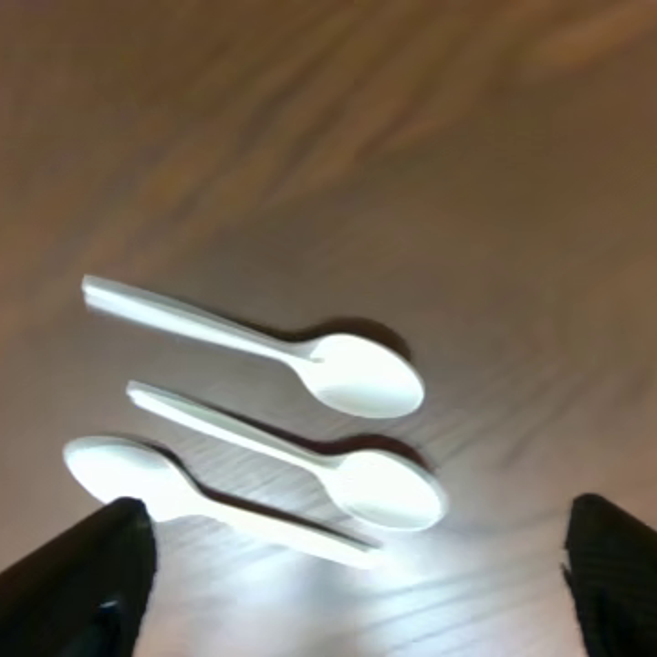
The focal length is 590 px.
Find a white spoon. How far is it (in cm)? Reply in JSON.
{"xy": [121, 468], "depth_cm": 29.9}
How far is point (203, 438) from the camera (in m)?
0.299
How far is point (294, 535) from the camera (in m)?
0.317
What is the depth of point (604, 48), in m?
0.270
